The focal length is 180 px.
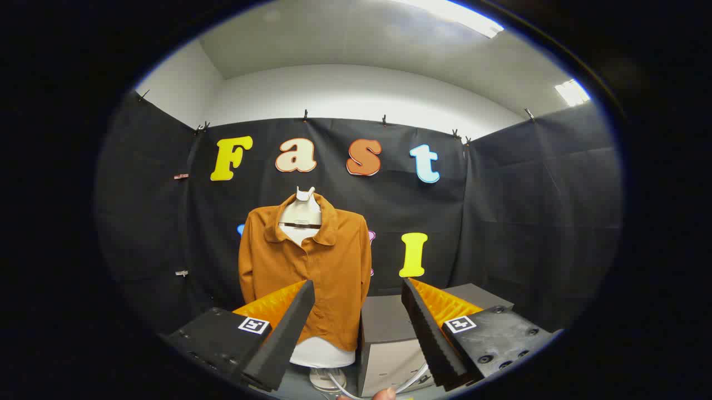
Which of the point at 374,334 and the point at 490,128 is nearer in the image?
the point at 374,334

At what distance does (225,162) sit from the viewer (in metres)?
0.812

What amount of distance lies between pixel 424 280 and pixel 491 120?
196.7 centimetres

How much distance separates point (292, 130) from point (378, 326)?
114.5 cm

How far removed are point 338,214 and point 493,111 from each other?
2.328 metres

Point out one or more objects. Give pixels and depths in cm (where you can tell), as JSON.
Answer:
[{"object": "white cable", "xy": [414, 379]}, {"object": "white mannequin torso", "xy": [301, 214], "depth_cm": 52.8}, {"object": "orange-brown shirt", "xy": [311, 261], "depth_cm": 50.0}, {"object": "grey box", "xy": [389, 345]}]

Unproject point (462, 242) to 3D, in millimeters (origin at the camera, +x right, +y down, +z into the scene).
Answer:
(647, 255, 1010)

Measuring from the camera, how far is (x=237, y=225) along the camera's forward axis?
801mm

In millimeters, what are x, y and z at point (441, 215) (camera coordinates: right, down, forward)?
(488, 53, 1018)

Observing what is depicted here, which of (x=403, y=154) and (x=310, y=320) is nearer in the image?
(x=310, y=320)

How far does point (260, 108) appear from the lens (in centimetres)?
93.5

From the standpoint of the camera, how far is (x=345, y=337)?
0.447m

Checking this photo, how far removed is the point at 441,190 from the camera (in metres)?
1.021

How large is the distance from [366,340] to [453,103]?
6.490 feet

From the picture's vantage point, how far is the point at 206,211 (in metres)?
0.762

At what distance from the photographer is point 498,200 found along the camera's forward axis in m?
0.826

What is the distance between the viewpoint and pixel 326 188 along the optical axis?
0.929 m

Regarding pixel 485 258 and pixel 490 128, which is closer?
pixel 485 258
